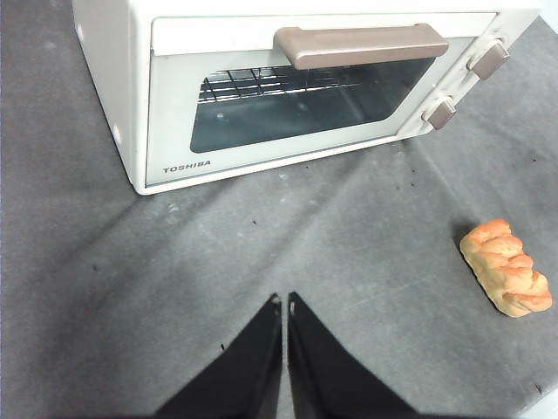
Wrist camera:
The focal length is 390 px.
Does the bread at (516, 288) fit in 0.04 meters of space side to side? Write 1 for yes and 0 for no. 0
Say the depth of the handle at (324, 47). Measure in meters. 0.246 meters.
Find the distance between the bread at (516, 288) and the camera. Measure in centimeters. 40.1 centimeters.
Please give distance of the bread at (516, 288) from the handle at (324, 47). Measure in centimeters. 31.6 centimeters.
